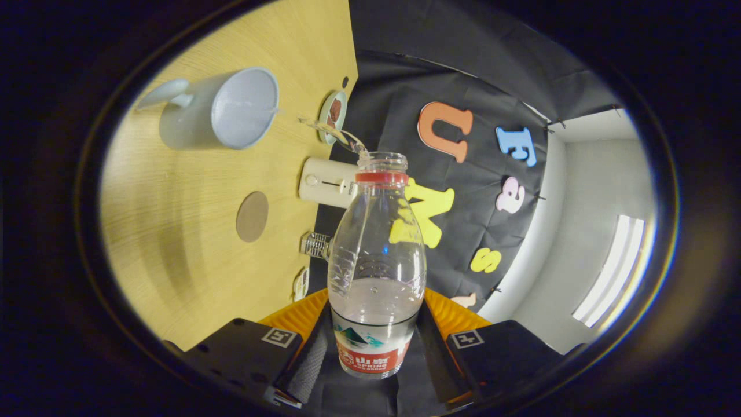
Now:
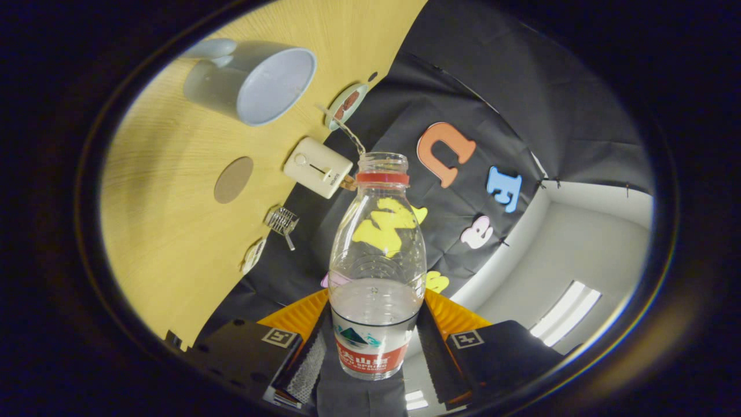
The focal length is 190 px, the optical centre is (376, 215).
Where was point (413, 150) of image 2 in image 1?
[415, 137]
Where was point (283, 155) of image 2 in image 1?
[294, 181]
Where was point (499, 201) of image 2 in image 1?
[518, 158]
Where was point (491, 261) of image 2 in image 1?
[535, 220]
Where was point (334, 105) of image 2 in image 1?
[321, 118]
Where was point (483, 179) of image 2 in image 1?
[493, 143]
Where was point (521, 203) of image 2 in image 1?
[539, 153]
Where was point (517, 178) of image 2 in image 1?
[525, 131]
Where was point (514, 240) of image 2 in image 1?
[549, 191]
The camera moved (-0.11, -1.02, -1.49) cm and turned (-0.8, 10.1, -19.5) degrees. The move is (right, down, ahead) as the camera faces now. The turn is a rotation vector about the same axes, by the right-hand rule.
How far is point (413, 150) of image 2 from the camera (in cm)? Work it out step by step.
In image 1: (415, 137)
Lens distortion: too large to triangulate
Depth ≈ 83.1 cm
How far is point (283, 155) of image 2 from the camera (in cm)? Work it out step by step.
In image 1: (294, 181)
Lens distortion: too large to triangulate
Depth ≈ 39.7 cm
